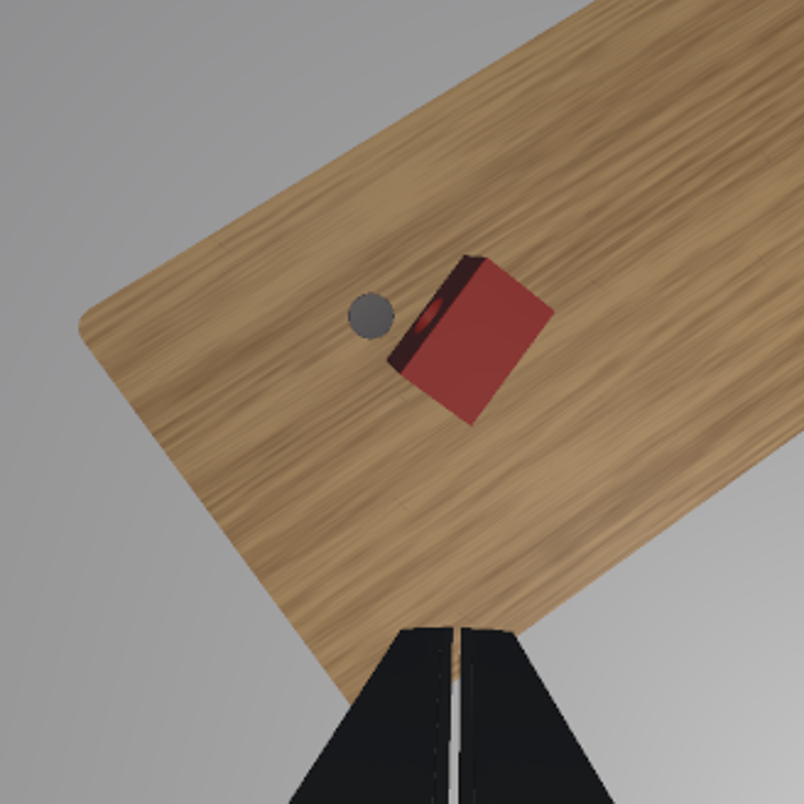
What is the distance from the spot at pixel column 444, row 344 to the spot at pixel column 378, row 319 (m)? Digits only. 0.050
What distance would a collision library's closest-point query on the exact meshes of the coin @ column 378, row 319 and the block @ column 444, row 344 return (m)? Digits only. 0.008
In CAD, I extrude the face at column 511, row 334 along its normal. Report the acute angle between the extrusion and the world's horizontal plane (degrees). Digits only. 90
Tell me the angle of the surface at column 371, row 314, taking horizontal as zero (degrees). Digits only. 0
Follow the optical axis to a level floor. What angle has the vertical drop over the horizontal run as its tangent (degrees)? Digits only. 75
